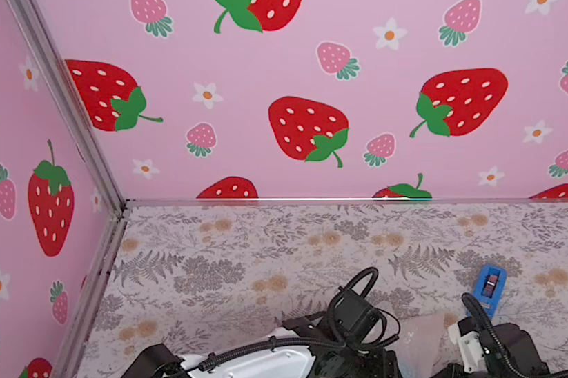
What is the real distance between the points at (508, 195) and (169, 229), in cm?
84.0
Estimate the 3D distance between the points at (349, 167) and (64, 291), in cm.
67.9
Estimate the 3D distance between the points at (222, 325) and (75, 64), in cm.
59.4
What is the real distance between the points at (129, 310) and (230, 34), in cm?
58.8
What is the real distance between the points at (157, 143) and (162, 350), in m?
0.740
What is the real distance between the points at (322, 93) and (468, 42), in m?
0.303
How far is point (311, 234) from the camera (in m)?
1.185
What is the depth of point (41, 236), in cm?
96.4
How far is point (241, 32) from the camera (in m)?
0.954
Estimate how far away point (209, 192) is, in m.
1.257
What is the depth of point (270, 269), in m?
1.112
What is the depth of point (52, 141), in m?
1.001
